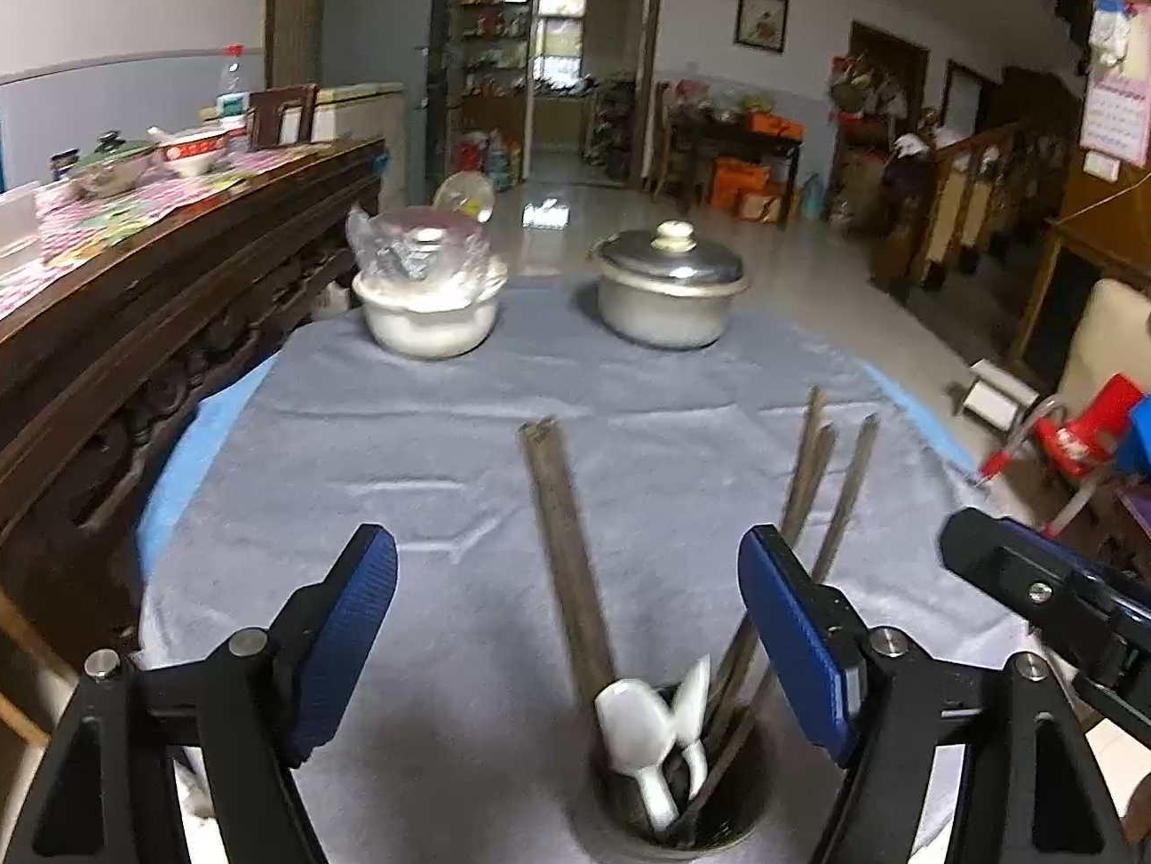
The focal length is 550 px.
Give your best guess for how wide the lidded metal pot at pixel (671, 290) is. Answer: That'd be about 19.4 cm.
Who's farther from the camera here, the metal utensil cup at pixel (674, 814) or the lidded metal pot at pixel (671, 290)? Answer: The lidded metal pot sits farther back.
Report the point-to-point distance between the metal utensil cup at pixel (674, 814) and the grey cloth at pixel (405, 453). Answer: About 37.7 cm.
